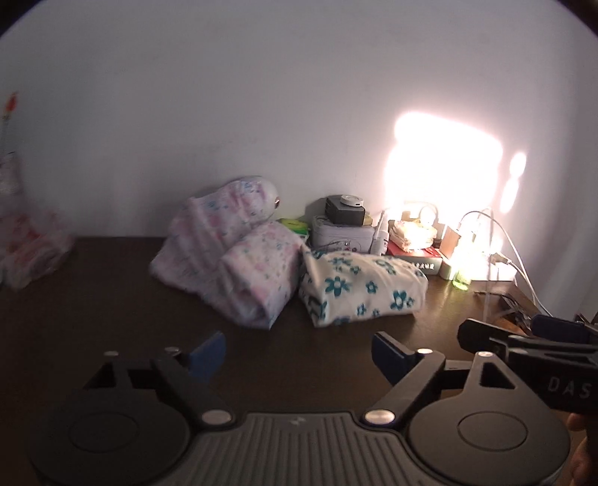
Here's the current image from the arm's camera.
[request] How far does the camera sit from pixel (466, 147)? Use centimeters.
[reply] About 45.3 centimeters
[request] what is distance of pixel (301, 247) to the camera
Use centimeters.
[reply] About 40.1 centimeters
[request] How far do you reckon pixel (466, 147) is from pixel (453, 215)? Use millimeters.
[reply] About 154 millimeters
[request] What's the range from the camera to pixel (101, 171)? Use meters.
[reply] About 0.439 meters
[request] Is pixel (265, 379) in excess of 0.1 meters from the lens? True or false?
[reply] True
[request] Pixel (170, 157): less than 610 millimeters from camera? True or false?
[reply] True
